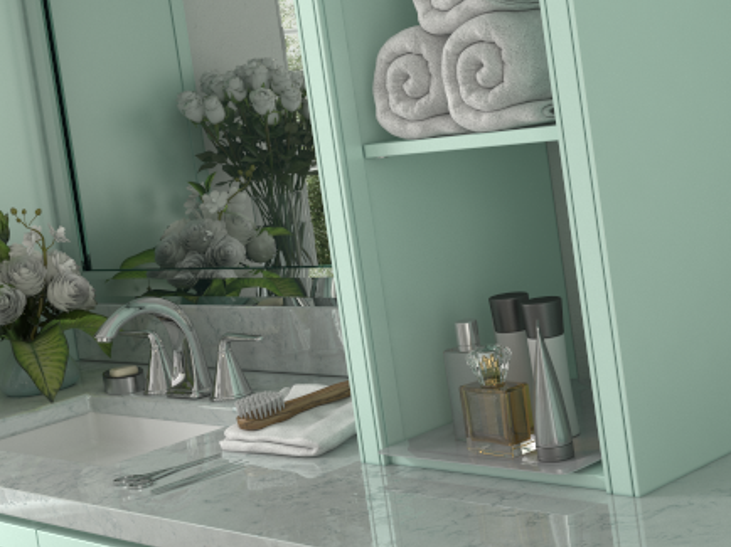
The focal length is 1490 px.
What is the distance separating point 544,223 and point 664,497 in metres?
0.68

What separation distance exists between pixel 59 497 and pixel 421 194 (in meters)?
0.70

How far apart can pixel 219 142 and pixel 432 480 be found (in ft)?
3.86

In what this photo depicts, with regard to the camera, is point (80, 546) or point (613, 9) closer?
point (613, 9)

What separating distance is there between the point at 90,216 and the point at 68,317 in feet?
1.10

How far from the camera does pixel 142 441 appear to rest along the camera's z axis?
297 cm

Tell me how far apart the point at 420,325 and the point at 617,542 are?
1.99 ft

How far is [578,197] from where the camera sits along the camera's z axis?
1.78 m

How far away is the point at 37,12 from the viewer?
337 centimetres

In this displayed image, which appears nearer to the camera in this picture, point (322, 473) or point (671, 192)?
point (671, 192)

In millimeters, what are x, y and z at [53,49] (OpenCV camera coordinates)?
(-707, -508, 3380)

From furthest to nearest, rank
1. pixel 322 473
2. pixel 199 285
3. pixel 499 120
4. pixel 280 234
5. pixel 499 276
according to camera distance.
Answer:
pixel 199 285 → pixel 280 234 → pixel 499 276 → pixel 322 473 → pixel 499 120

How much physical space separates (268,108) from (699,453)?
1272 mm

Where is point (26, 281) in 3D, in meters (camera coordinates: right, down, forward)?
(-0.69, 0.02, 3.06)

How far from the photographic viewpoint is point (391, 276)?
2.14 metres

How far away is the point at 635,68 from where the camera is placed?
1807mm

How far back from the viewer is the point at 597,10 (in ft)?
5.77

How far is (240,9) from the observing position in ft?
9.41

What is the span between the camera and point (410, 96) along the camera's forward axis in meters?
2.03

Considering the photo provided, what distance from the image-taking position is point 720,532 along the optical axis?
64.3 inches

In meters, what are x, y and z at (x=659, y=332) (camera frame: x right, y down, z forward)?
(0.36, 0.07, 1.83)

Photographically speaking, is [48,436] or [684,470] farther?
[48,436]

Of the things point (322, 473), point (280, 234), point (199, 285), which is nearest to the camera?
point (322, 473)
